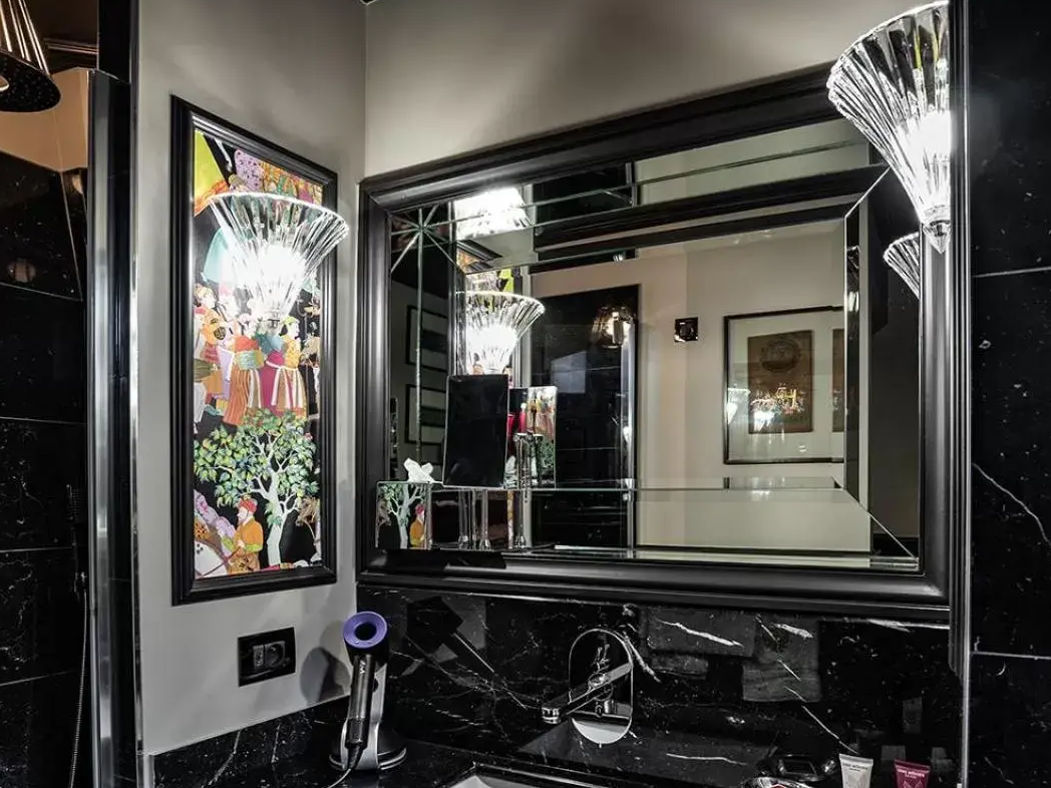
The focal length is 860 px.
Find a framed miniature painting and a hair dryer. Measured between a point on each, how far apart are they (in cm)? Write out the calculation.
Framed miniature painting: at (250, 363), depth ≈ 148.5 cm
Hair dryer: at (367, 698), depth ≈ 148.4 cm
Offset across the image ≈ 61.3 cm
Depth offset = 148.5 − 148.4 = 0.1 cm
Straight-line distance = √(offset across the image² + depth offset²) = √(61.3² + 0.1²) = 61.3 cm
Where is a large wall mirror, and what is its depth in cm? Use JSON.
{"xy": [661, 361], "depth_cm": 142.0}
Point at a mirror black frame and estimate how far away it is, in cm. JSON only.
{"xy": [601, 571], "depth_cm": 146.8}
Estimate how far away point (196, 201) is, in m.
1.401
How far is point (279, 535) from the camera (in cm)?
154.3
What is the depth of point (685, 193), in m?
1.405
